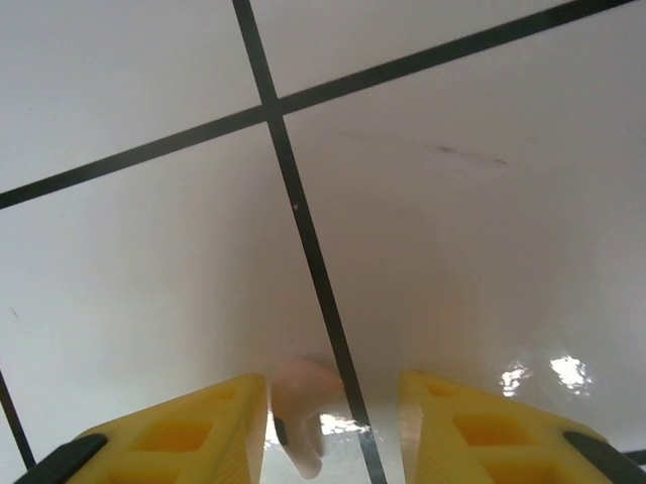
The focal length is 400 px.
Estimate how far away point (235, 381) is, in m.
0.083
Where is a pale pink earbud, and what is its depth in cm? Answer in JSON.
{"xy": [304, 385], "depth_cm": 9.4}
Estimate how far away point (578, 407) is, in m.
0.091
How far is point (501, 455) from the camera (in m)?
0.057
